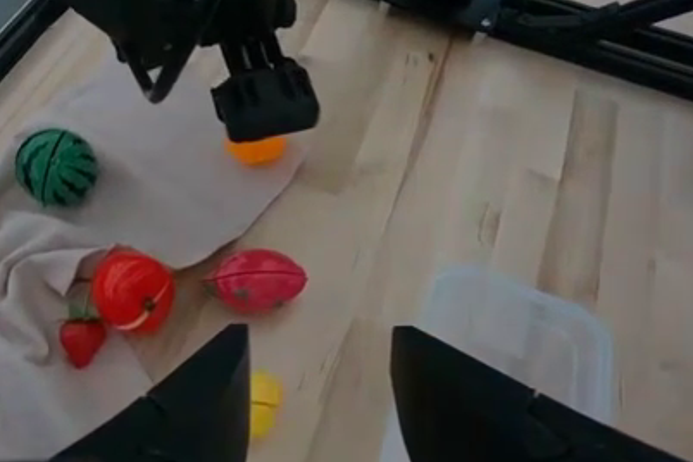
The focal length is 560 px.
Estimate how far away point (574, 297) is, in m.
0.464
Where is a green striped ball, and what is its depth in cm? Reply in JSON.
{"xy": [56, 164], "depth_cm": 42.8}
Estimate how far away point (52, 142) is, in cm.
42.7
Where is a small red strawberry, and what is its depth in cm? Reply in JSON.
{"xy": [81, 340], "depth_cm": 39.4}
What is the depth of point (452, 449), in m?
0.078
